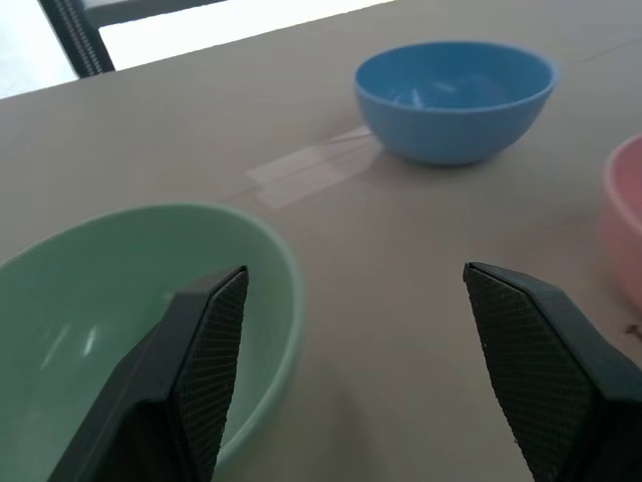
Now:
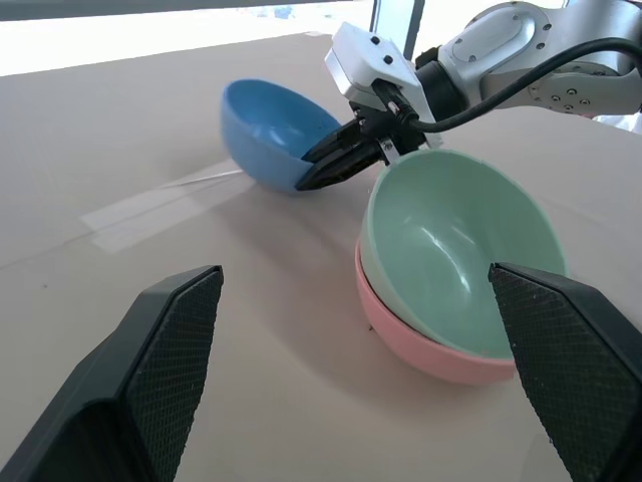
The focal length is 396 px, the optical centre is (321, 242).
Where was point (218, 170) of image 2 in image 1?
hidden
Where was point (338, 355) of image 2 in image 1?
hidden
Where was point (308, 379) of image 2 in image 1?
hidden
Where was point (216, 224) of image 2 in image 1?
[382, 190]
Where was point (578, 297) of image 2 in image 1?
on the gripper
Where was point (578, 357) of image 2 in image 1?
on the gripper
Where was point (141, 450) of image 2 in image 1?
on the gripper
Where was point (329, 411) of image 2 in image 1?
hidden
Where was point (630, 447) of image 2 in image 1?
on the gripper
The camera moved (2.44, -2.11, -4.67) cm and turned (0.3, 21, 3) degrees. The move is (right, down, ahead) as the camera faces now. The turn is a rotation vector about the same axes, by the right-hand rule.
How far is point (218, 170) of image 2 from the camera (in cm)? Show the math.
In image 1: hidden, so can't triangulate
Depth ≈ 39.1 cm
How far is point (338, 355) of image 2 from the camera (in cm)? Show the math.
In image 1: hidden, so can't triangulate
Depth ≈ 24.9 cm
